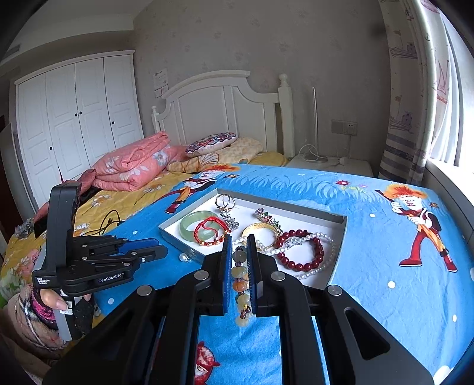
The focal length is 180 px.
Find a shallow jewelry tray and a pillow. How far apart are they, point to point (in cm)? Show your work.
Shallow jewelry tray: pixel (295, 217), depth ≈ 33.0 cm
Pillow: pixel (214, 142), depth ≈ 113.5 cm
Difference in the image plane ≈ 46.3 cm
Depth difference = 113.5 − 33.0 = 80.5 cm
Total distance = √(difference in the image plane² + depth difference²) = √(46.3² + 80.5²) = 92.9 cm
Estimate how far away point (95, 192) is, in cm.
109.8
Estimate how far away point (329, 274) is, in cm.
20.7
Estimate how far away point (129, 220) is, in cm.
40.9
